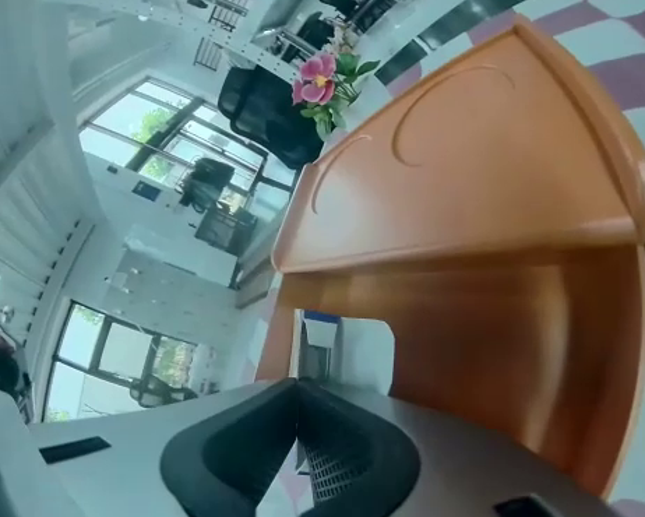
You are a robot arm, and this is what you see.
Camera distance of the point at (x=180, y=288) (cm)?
253.8 cm

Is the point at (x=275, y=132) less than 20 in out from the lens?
no

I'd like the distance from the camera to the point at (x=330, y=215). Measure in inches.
6.9 in

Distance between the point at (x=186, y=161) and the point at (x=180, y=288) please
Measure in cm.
283.4 cm

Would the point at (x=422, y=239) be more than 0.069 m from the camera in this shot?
yes

